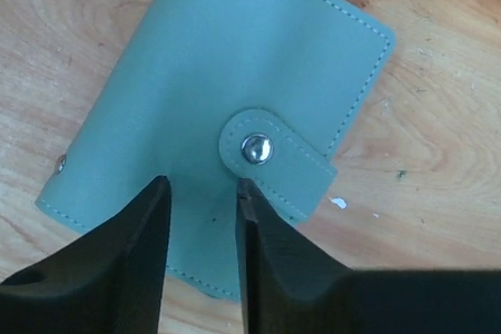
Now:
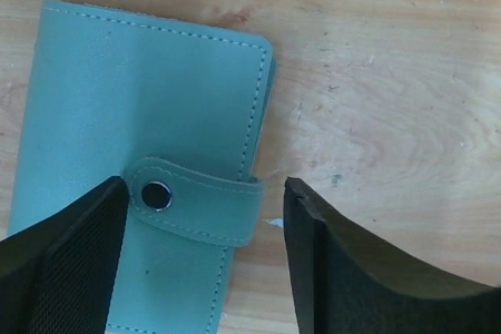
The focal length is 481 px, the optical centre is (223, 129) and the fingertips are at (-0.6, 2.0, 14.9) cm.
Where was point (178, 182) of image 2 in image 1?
[281, 141]
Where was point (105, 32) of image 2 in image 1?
out of view
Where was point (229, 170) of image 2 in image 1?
[322, 144]
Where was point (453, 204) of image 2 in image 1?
[491, 223]
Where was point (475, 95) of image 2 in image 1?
out of view
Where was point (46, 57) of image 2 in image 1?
out of view
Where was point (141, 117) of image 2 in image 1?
[263, 68]
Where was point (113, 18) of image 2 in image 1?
out of view
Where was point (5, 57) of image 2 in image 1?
out of view
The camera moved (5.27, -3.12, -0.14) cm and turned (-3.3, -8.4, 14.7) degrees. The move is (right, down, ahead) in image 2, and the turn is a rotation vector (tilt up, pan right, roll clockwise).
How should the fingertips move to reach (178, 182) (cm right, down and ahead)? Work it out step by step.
Match in image 1: (281, 141)
Lens distortion: small
Without the rotation = (281, 141) rotated by (3.3, 8.4, -14.7) degrees = (351, 89)
Shift in x = 351 - 178 = 173 px
Pixels from centre = 351 - 223 = 128 px
Depth = (focal length * move right - pixels from centre * move ahead) / shift = (481 * 5.27 - 128 * (-0.14)) / 173 = (2534.87 - (-17.92)) / 173 = 2552.79 / 173 = 14.8 cm
Right of the camera = (x - centre x) * depth / focal length = (178 - 223) * 14.8 / 481 = -1.4 cm
Down from the camera = (y - centre y) * depth / focal length = (182 - 129) * 14.8 / 481 = 1.6 cm
From the fingertips = (right, down, depth) - fingertips = (-1.4, 1.6, 14.8) - (-0.6, 2.0, 14.9) = (-0.8, -0.4, -0.1) cm
Between the fingers? yes
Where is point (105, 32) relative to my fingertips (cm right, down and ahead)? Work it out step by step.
Match in image 1: out of view, so can't triangulate
Estimated depth: about 14.2 cm
Right of the camera = (x - centre x) * depth / focal length = (105 - 223) * 14.2 / 481 = -3.5 cm
Down from the camera = (y - centre y) * depth / focal length = (32 - 129) * 14.2 / 481 = -2.9 cm
From the fingertips = (right, down, depth) - fingertips = (-3.5, -2.9, 14.2) - (-0.6, 2.0, 14.9) = (-2.9, -4.9, -0.7) cm
Between the fingers? no
